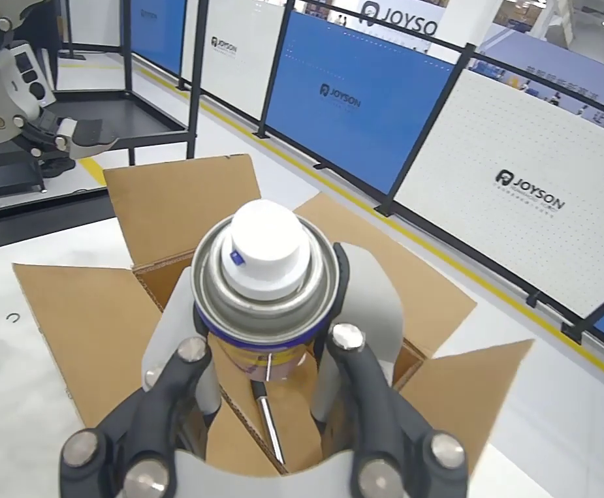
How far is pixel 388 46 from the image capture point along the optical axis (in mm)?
2158

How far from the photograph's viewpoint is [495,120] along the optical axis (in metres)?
1.947

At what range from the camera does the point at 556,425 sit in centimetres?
141.0

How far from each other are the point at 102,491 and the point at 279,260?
60 millimetres

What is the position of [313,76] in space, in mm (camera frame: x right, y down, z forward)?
(83, -1357, 2529)

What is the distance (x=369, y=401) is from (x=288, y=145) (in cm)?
300.3

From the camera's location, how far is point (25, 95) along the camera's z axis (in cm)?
24.1

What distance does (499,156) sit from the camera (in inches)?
78.87

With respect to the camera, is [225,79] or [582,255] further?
[225,79]

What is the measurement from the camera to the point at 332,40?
2352mm

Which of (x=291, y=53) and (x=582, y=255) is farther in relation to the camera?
(x=291, y=53)

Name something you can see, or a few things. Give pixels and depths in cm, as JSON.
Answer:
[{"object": "spray can", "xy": [264, 295], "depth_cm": 8.0}, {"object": "rod", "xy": [269, 426], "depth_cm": 40.9}]

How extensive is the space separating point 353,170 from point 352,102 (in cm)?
51.2

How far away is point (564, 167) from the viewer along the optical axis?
183.5cm

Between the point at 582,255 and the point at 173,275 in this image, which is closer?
the point at 173,275

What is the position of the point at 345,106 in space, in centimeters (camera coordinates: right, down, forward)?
(32.5, -107.2, 245.3)

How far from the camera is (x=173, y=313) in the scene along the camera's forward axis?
3.87 inches

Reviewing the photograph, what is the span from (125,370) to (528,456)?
1.615 meters
